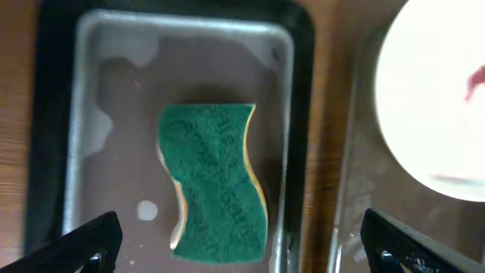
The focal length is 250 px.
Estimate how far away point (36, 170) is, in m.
0.202
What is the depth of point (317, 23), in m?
0.219
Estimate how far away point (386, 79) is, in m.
0.200
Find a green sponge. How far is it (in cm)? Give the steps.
Pixel: (221, 227)
Opposite edges: (176, 187), (255, 178)
Apparent size = sqrt((255 - 176)**2 + (187 - 178)**2) = 80 px
True size ~ 5.8 cm
Distance from the camera = focal length * true size / apparent size = 250 * 5.8 / 80 = 18.1 cm
